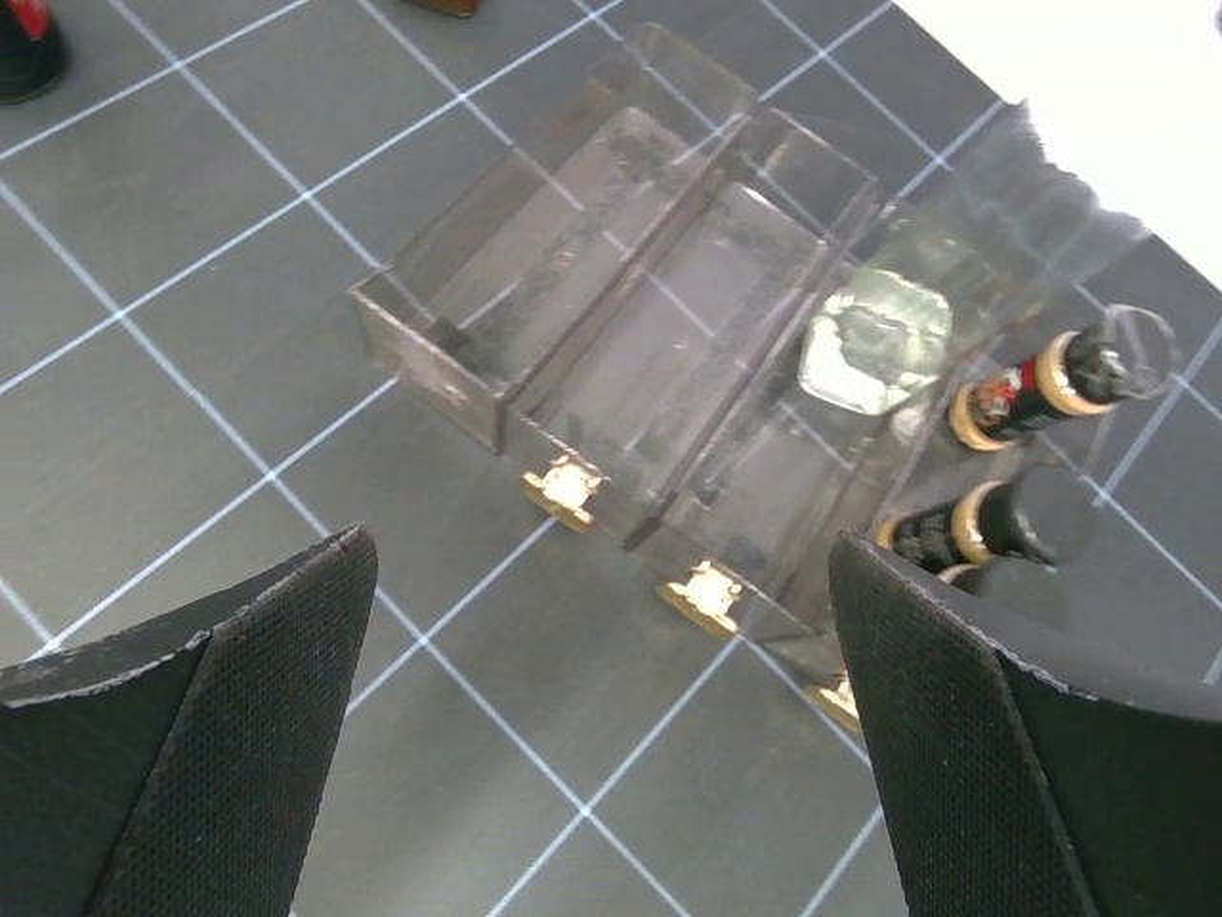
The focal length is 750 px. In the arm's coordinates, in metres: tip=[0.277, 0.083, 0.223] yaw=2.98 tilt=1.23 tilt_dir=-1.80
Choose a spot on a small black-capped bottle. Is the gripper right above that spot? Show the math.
Small black-capped bottle: pixel (1016, 583)
Where the gripper would land: (514, 650)
Offset right in the image ~ 0.177 m
Offset up in the image ~ 0.018 m
Image right, in the arm's axes = (cos(yaw), sin(yaw)) = (cos(2.98), sin(2.98)) = (-0.987, 0.161)
Image up, in the arm's axes = (-sin(yaw), cos(yaw)) = (-0.161, -0.987)
Move = offset right * image right + offset up * image up = 0.177 * (-0.987, 0.161) + 0.018 * (-0.161, -0.987) = (-0.178, 0.011) m
Goal = tip + move = (0.277, 0.083) + (-0.178, 0.011) = (0.099, 0.094) m
Length of the move = sqrt((-0.178)**2 + 0.011**2) = 0.178 m
Lined up (within 0.02 m)? 0.178 >= 0.02, so no
